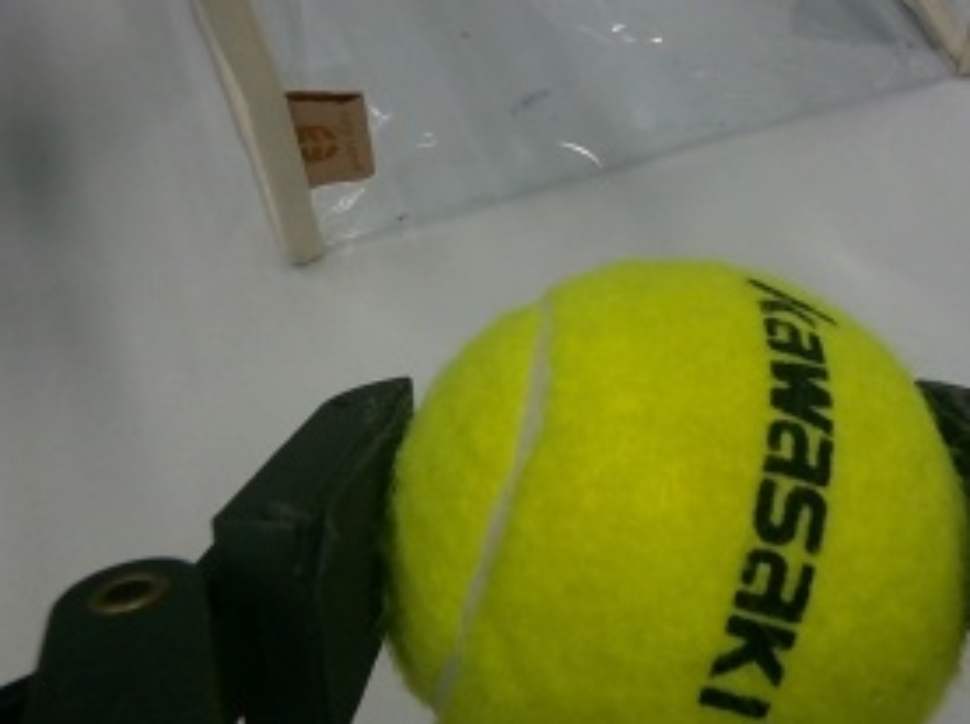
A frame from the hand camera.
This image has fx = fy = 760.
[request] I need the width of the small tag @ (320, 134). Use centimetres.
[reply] 2cm
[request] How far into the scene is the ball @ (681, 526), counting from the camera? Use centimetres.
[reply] 6cm
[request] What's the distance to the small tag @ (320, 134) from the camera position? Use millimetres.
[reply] 186mm
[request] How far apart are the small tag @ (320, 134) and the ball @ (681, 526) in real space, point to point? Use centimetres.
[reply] 16cm
